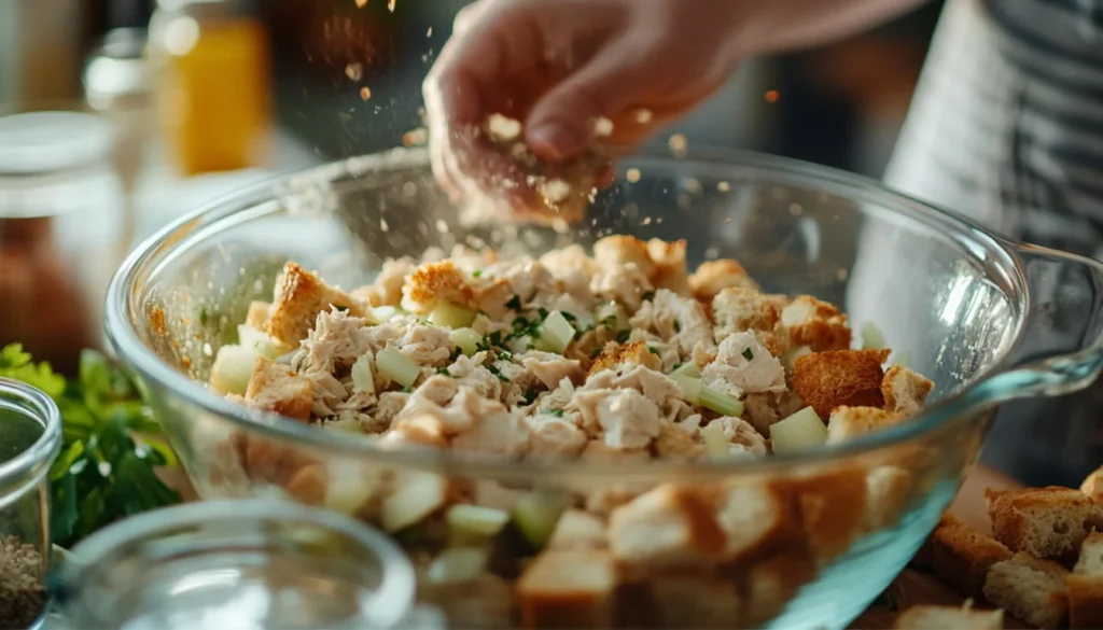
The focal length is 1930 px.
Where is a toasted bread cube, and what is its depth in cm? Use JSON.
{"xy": [665, 530], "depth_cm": 45.9}
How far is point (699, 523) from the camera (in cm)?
46.2
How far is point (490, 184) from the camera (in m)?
0.669
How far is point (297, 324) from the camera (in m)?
0.595
